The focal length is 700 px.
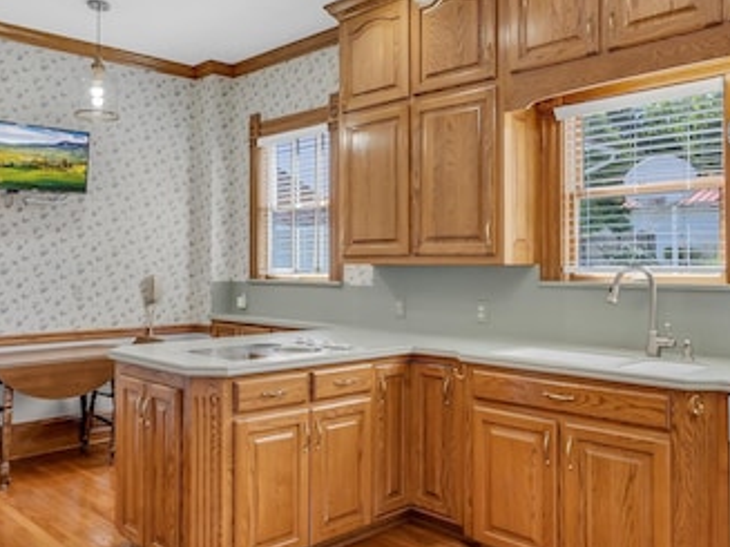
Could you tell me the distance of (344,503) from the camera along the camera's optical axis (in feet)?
10.4

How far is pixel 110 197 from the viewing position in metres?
5.12

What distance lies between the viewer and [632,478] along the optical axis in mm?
2623

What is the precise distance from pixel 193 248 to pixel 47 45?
1849 millimetres

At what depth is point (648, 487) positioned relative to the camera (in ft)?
8.48

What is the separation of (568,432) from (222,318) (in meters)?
3.21

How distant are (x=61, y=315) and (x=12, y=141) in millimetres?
1249

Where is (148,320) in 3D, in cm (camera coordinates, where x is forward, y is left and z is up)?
(531, 167, -36)

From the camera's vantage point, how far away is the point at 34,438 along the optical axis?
186 inches

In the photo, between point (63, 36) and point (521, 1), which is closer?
point (521, 1)

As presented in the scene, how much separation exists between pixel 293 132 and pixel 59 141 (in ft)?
5.31

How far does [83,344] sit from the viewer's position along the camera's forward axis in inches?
191

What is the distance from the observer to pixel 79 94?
493 cm

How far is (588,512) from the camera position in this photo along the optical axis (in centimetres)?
275

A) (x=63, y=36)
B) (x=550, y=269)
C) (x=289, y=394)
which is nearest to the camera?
(x=289, y=394)

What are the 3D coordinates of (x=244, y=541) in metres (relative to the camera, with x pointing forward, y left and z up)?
(2.77, 0.48, -1.05)

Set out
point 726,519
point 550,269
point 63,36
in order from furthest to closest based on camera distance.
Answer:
point 63,36
point 550,269
point 726,519

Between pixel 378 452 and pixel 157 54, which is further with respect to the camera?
pixel 157 54

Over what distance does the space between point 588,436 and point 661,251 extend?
104 cm

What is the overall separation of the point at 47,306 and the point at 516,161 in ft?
11.0

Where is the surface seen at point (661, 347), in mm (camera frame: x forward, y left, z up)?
(3059, -1265, -311)

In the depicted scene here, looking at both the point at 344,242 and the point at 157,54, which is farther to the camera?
the point at 157,54

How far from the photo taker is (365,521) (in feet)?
10.7
